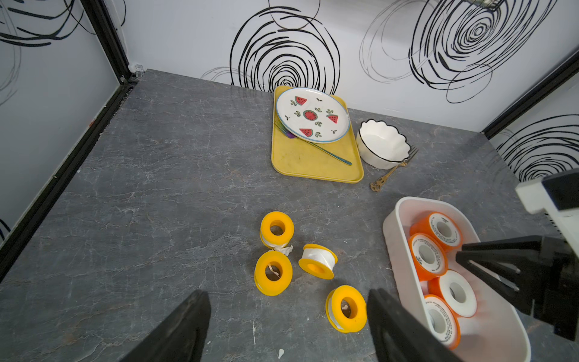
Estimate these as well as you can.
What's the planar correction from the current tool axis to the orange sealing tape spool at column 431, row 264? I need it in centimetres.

24.4 centimetres to the right; 18.2 centimetres down

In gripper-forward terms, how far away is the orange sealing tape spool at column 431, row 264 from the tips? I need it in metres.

0.185 metres

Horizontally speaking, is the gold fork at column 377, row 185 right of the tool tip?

yes

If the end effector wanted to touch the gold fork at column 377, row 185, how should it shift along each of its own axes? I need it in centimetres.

21.3 centimetres to the right; 13.3 centimetres down; 36.4 centimetres forward

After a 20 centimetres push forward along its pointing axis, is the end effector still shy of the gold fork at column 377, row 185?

yes

